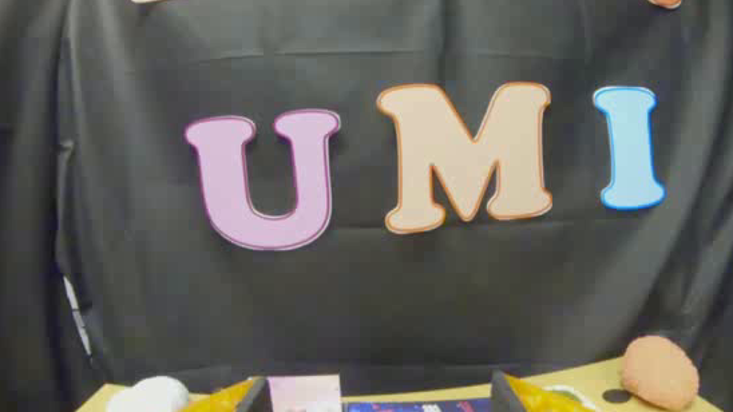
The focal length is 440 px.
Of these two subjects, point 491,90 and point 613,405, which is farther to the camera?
point 491,90

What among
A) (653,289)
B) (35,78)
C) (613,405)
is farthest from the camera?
(653,289)

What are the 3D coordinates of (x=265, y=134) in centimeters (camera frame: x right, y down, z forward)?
(-20.6, -16.6, 86.5)

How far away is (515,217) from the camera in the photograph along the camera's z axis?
2.962 ft

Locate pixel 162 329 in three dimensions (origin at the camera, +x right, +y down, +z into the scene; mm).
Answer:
(-463, 315, 878)

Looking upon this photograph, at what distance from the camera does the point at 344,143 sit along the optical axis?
2.861ft

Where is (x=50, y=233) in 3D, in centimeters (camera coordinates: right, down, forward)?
(-72.0, 6.6, 80.7)

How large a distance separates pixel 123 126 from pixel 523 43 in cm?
90.1

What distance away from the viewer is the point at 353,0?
85.2 cm

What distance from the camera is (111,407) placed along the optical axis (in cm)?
55.7

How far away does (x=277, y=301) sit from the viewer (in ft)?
2.923

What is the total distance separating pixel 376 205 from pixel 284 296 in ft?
0.955

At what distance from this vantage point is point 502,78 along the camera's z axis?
0.878 metres

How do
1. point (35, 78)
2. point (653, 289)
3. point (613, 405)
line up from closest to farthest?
point (613, 405), point (35, 78), point (653, 289)

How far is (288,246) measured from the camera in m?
0.884

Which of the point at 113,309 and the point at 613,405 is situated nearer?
the point at 613,405

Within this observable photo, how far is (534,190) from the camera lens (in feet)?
2.956

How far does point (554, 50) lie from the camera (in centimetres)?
87.9

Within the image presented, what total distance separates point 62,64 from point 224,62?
0.429 m

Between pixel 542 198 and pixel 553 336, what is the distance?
378 millimetres

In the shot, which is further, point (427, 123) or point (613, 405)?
point (427, 123)

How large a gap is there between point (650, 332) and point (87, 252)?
4.517 ft

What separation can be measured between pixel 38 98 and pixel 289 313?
812mm
